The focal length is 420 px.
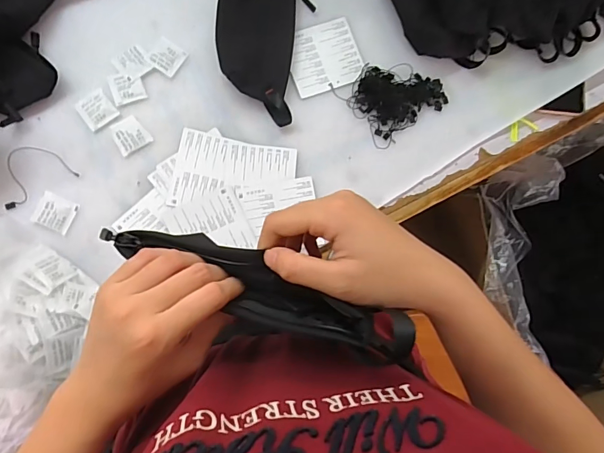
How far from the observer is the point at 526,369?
0.920 feet

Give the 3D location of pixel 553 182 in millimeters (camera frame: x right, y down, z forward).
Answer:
(442, -77, 741)

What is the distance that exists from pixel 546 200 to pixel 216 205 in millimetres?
591

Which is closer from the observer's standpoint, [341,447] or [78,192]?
[341,447]

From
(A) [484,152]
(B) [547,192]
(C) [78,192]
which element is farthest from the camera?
(B) [547,192]

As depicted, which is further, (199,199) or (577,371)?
(577,371)

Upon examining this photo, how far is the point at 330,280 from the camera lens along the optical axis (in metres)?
0.254

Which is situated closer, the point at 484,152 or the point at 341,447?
the point at 341,447

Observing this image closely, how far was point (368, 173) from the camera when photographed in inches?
22.33

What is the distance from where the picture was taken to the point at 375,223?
0.890 ft

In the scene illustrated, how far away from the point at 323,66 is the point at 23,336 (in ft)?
1.566

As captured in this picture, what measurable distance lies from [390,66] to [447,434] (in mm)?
491

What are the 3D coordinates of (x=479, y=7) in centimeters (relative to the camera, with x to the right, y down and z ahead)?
(22.5, -27.8, 53.4)

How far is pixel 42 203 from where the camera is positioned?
0.504 meters

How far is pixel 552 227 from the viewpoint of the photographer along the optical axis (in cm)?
103.6

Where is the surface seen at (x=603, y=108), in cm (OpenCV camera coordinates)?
(44.5, -17.4, 62.1)

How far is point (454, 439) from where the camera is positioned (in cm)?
20.5

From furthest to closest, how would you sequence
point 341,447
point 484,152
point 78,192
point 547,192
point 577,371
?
point 577,371, point 547,192, point 484,152, point 78,192, point 341,447

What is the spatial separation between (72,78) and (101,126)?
0.220ft

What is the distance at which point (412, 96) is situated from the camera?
577 millimetres

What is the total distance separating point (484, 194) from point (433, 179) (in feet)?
0.963

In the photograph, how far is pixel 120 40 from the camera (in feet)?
1.766

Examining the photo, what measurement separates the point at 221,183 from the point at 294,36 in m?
0.222
